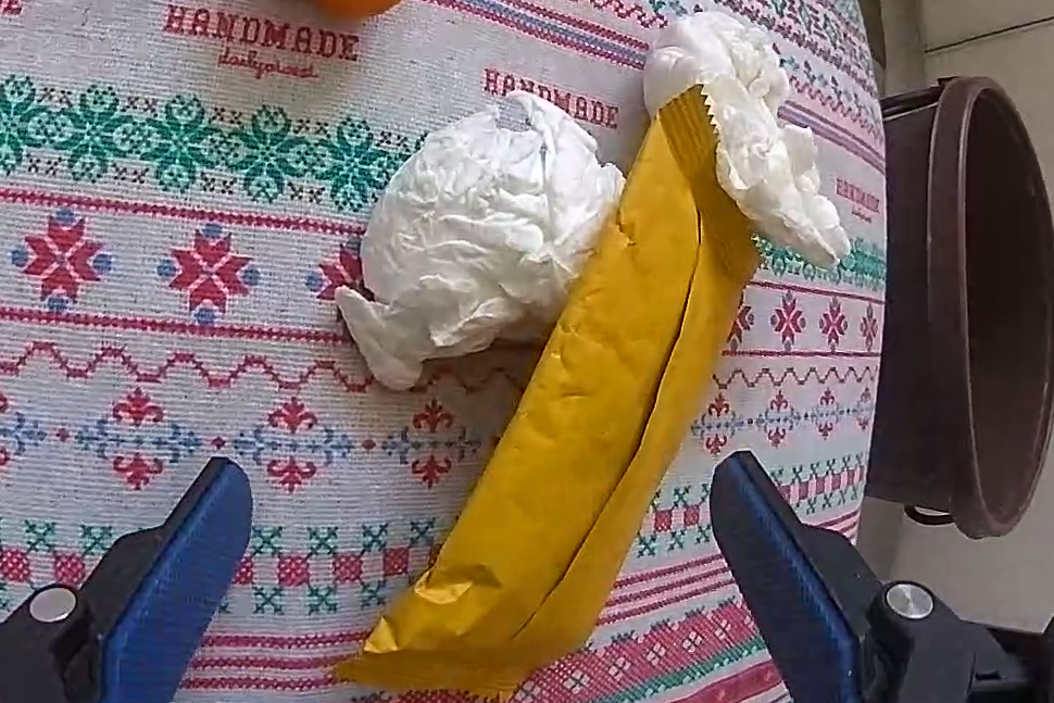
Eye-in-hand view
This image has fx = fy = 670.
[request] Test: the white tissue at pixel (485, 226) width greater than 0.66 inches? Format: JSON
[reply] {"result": true}
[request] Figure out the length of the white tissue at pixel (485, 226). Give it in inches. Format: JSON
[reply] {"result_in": 2.6}
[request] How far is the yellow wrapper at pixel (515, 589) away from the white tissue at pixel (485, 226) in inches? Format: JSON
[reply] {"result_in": 2.6}
